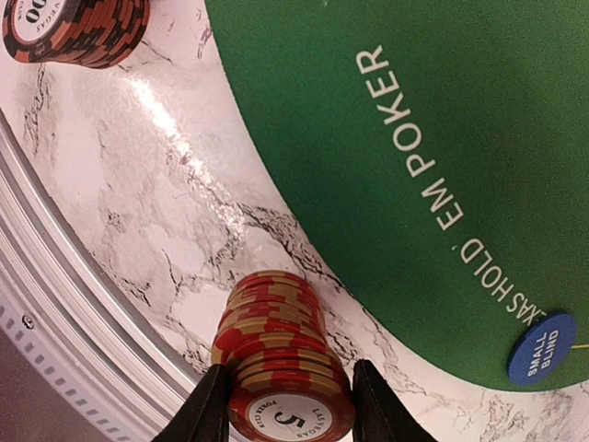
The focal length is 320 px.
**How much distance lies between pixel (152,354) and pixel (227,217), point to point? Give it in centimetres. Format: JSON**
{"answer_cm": 8.9}

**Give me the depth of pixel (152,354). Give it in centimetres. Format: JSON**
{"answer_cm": 14.3}

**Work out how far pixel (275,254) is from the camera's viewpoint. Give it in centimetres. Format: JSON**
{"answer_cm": 12.0}

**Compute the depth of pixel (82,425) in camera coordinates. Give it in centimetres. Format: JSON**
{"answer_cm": 17.9}

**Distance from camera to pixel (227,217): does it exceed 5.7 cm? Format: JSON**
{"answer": true}

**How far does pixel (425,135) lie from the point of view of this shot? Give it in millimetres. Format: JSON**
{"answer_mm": 101}

